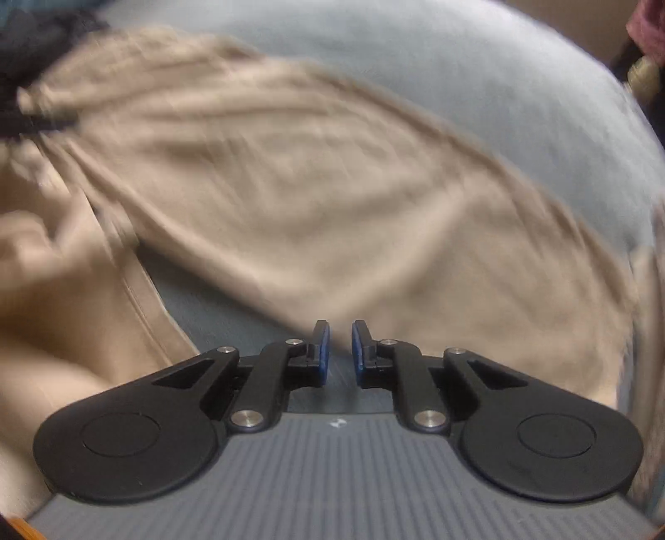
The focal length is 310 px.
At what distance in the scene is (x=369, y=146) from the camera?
0.773 ft

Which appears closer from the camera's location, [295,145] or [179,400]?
[179,400]

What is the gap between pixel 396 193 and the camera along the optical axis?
0.709 feet

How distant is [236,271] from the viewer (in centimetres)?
17.9

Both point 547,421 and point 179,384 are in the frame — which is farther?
point 179,384

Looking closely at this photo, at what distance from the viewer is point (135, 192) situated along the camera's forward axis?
199 millimetres

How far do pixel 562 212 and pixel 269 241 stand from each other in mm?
256

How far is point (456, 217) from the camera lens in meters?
0.212

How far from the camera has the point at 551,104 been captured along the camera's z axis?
0.346 metres

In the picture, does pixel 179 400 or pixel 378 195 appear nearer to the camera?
pixel 179 400

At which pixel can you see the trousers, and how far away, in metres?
[290, 187], 0.198 metres

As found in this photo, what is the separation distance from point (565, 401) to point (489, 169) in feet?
0.758

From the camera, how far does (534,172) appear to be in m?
0.254

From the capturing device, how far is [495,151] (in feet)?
0.845

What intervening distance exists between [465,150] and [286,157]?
0.153 meters

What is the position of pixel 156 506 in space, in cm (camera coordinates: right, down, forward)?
(-3.1, 3.8, 3.5)

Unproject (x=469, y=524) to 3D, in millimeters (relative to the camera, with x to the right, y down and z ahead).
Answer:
(20, 38, 34)

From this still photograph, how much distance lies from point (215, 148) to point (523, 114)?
1.221 feet
